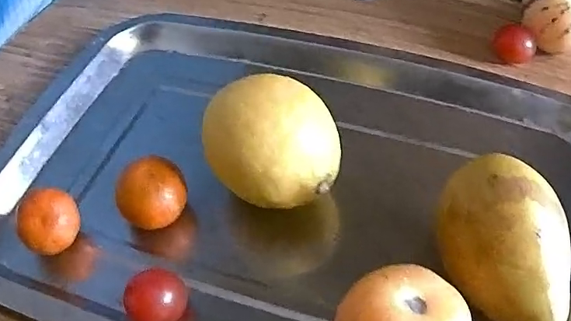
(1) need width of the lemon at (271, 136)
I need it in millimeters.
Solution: 55 millimeters
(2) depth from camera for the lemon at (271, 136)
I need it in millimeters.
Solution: 230 millimeters
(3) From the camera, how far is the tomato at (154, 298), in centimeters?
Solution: 21.9 centimeters
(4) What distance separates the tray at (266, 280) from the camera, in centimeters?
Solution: 24.4 centimeters
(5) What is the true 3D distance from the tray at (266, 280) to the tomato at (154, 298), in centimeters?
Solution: 5.0 centimeters
